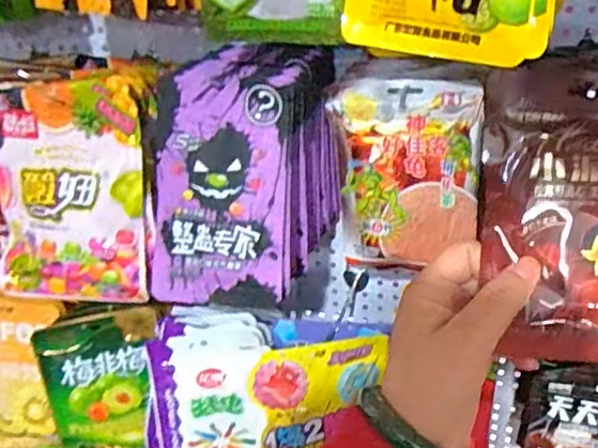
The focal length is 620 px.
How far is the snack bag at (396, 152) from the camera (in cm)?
44.9
